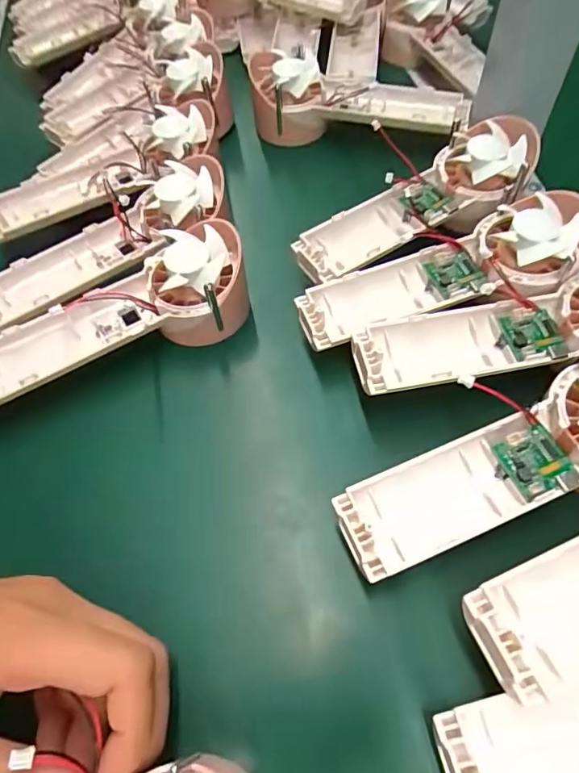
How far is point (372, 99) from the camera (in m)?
0.383
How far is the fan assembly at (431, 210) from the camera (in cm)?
32.8
